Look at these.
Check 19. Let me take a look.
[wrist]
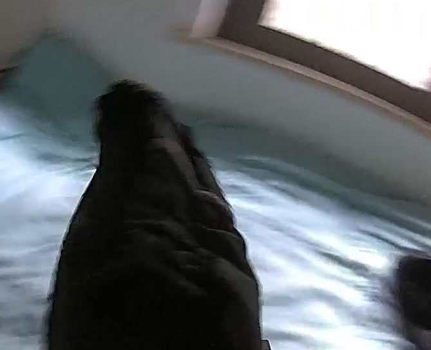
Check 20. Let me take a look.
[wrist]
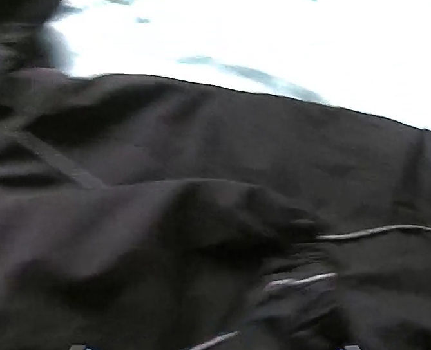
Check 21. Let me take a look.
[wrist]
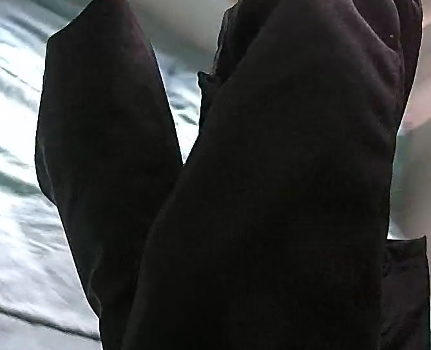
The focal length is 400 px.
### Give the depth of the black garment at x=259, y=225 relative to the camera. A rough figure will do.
Roughly 80 millimetres.

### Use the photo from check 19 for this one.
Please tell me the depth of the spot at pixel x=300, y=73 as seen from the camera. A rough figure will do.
Roughly 803 millimetres.

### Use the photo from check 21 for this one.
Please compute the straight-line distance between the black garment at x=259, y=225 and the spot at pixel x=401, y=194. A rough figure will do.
Roughly 1195 millimetres.

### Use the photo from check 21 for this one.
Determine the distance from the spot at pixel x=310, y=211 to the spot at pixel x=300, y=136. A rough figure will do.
Roughly 19 millimetres.

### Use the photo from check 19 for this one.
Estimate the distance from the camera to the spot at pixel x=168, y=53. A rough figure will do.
Roughly 828 millimetres.

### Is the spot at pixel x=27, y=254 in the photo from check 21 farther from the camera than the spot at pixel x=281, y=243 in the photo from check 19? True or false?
False.

